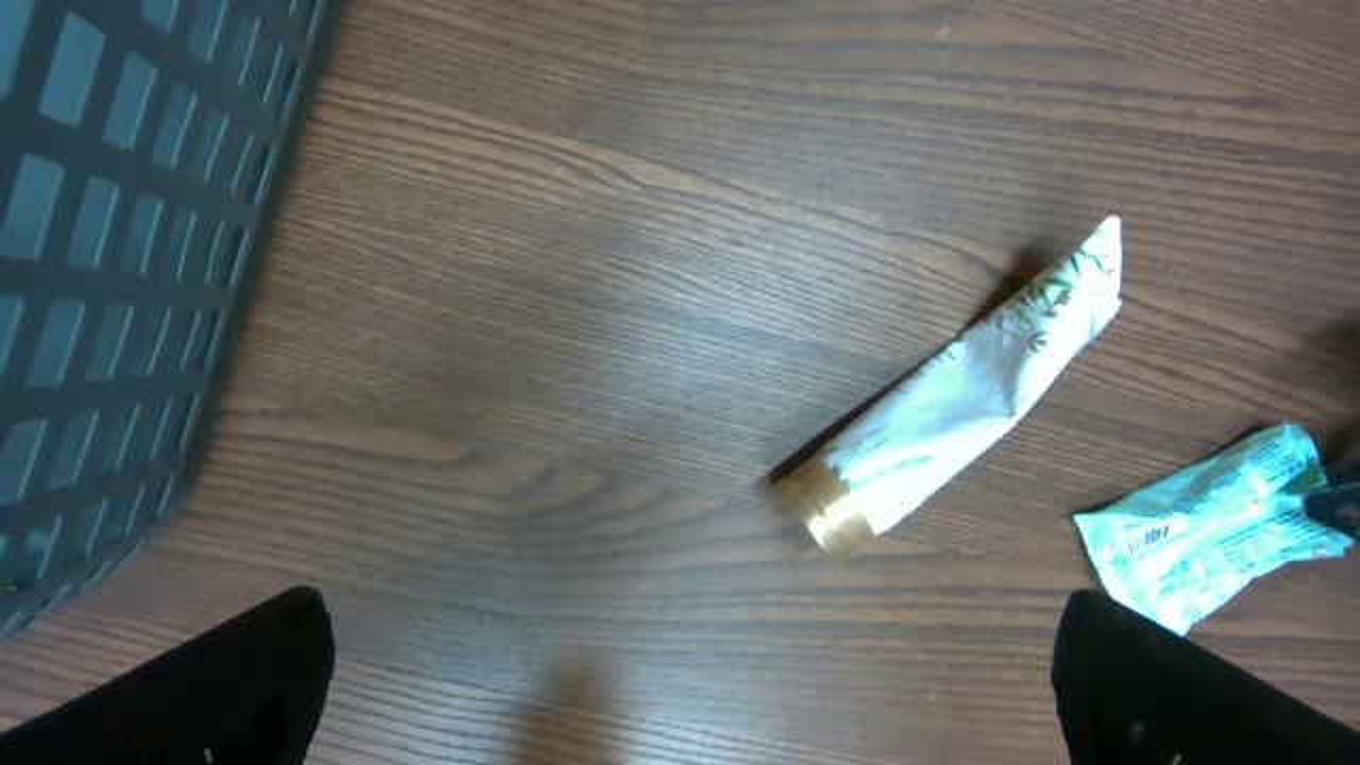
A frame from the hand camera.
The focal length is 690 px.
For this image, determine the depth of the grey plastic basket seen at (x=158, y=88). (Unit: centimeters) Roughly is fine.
It's 21 centimeters away.

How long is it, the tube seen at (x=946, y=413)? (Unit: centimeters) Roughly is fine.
I'd say 20 centimeters.

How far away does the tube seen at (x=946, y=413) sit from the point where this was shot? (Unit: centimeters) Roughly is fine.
Approximately 34 centimeters.

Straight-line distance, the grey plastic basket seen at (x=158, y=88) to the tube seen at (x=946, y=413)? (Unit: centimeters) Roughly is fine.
Roughly 34 centimeters in a straight line.

